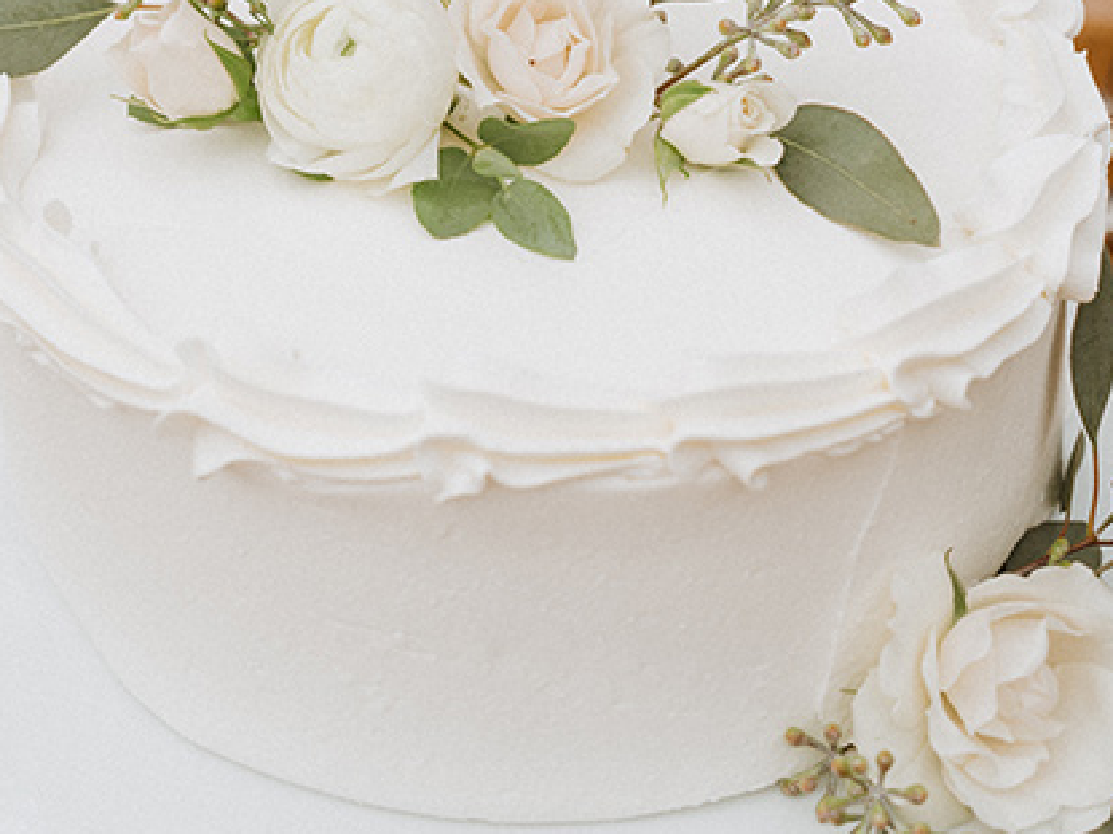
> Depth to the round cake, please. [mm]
517 millimetres, roughly.
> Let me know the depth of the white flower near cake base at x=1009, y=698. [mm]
Roughly 537 millimetres.
